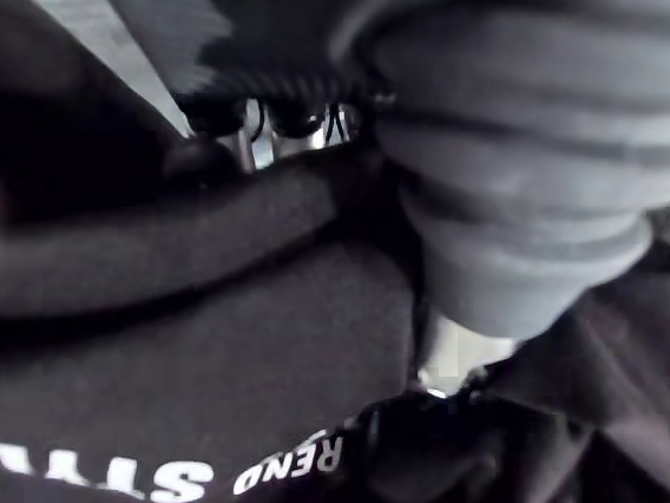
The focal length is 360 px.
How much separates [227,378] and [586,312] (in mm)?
88

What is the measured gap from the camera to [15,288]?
0.066m

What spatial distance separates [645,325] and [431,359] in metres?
0.062

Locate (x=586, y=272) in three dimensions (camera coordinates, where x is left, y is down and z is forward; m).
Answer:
(-0.037, 0.003, 0.050)

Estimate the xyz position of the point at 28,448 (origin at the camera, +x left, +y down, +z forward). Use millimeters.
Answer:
(55, 36, 65)

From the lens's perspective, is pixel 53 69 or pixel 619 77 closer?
pixel 619 77

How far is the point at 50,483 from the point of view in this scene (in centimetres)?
9.2

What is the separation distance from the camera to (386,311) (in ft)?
0.254

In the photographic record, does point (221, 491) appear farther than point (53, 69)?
No

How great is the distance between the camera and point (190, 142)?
10.7cm

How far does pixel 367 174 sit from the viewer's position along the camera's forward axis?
0.081 metres

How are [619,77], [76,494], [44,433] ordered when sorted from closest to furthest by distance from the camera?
[619,77]
[44,433]
[76,494]

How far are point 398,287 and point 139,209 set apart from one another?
0.178 feet

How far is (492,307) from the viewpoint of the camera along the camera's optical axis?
0.059m

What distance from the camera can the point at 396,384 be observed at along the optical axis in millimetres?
81

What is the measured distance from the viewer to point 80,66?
4.54 inches

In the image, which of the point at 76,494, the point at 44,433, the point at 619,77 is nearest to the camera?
the point at 619,77

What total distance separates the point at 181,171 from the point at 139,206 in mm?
36

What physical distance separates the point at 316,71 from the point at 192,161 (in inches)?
2.29

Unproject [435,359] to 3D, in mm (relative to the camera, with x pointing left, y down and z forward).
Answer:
(-22, 24, 77)

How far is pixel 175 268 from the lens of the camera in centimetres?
7.3

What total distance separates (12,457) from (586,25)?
10.6 centimetres

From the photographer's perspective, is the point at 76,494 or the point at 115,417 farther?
the point at 76,494
